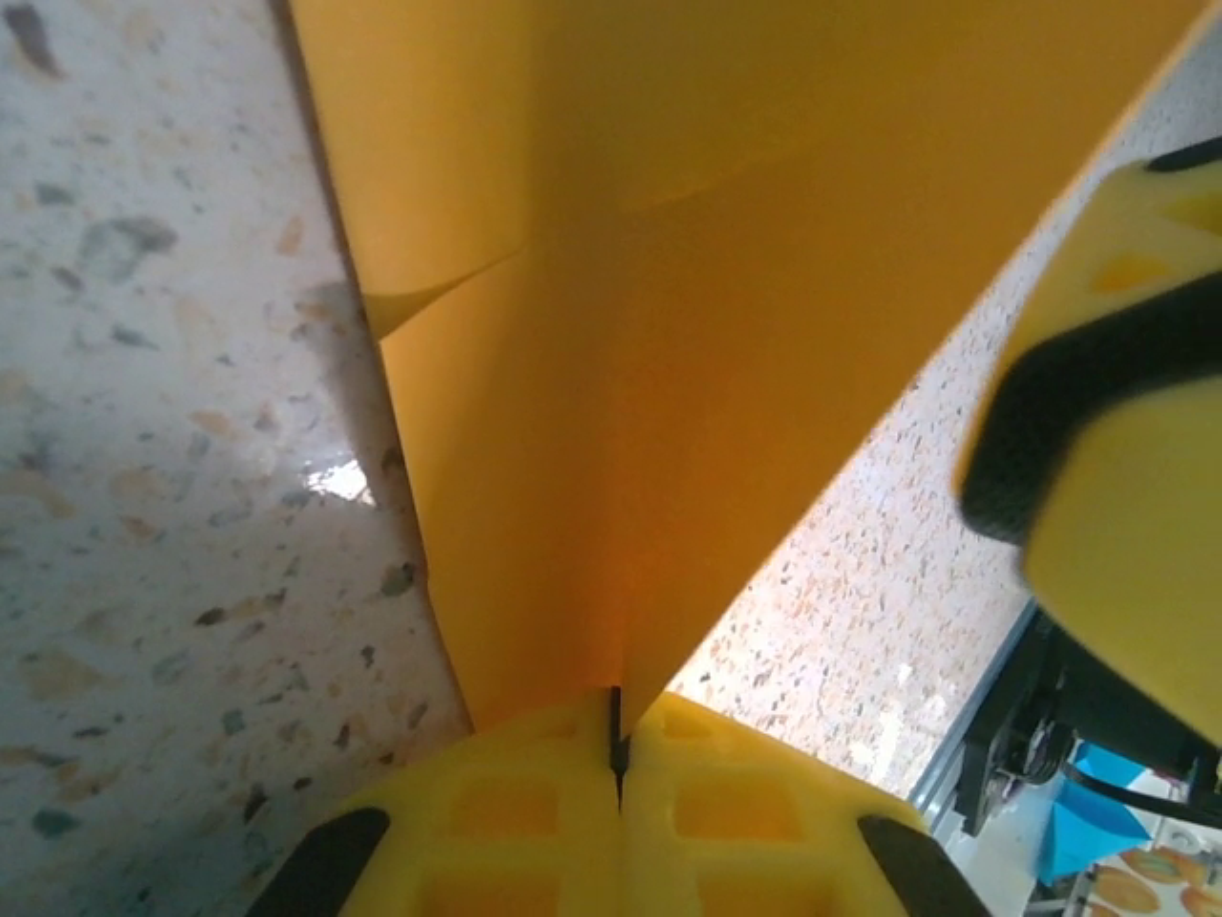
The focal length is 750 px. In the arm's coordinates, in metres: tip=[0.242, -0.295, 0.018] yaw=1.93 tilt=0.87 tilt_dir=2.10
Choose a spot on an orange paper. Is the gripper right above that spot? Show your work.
Orange paper: at (707, 287)
Going straight down, the gripper lands at: (574, 703)
Gap right in the image ≈ 0.006 m
Gap up in the image ≈ 0.055 m
Image right, in the arm's axes = (cos(yaw), sin(yaw)) = (cos(1.93), sin(1.93)) = (-0.352, 0.936)
Image up, in the arm's axes = (-sin(yaw), cos(yaw)) = (-0.936, -0.352)
Move = gap right × image right + gap up × image up = 0.006 × (-0.352, 0.936) + 0.055 × (-0.936, -0.352) = (-0.054, -0.014) m
New position = tip + move = (0.242, -0.295) + (-0.054, -0.014) = (0.188, -0.309) m
Distance to move = √((-0.054)² + (-0.014)²) = 0.056 m
Lined up (within 0.02 m)? 0.056 ≥ 0.02, so no
